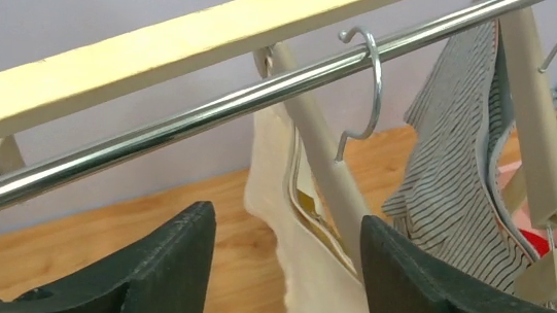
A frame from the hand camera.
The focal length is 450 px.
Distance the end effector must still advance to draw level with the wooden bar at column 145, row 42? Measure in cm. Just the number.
2.2

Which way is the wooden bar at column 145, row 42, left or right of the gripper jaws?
left

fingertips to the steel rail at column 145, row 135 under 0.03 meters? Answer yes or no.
no

